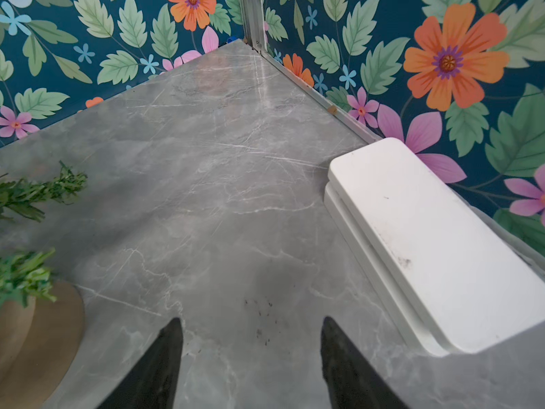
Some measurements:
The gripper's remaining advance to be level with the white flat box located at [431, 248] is 6.1 centimeters.
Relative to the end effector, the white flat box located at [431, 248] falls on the right.
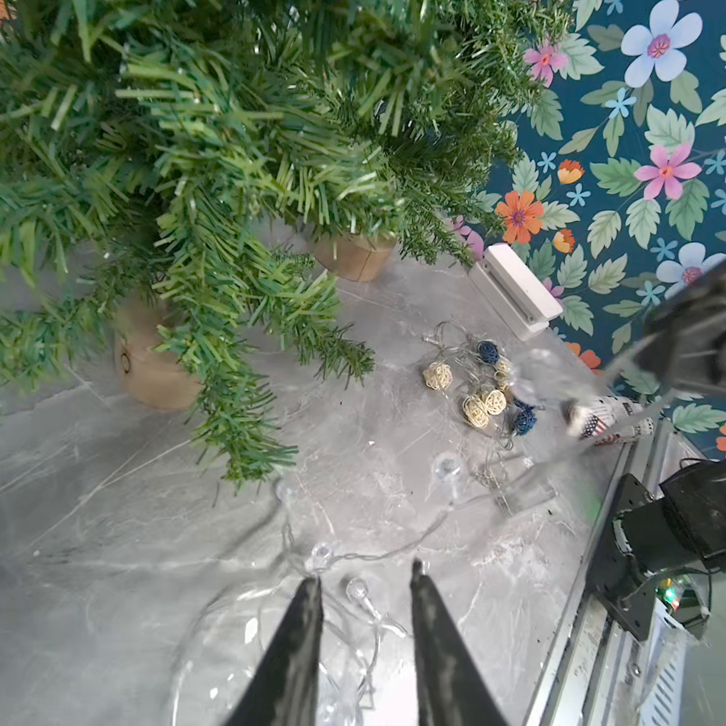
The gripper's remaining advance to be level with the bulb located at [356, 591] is 14.2 centimeters.
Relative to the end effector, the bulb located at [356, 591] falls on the left.
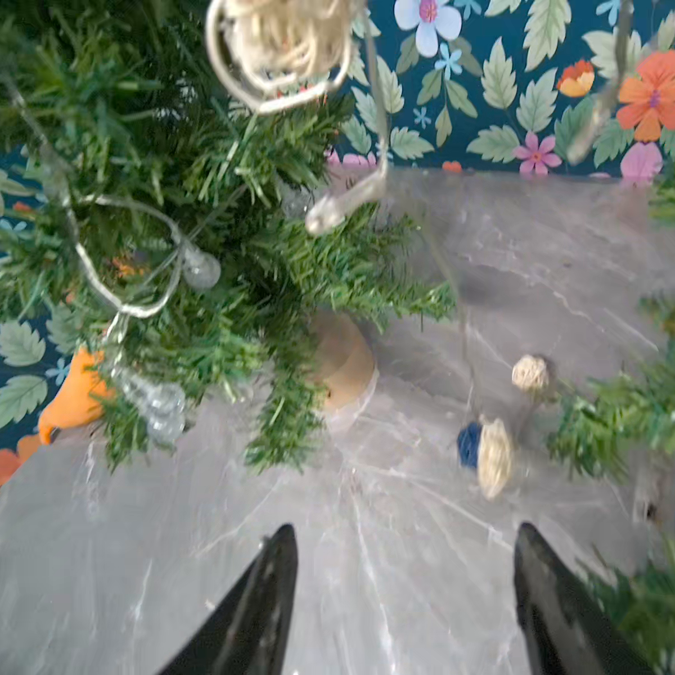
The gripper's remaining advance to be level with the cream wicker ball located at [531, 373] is 22.5 centimeters.
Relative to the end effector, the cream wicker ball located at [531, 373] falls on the right.
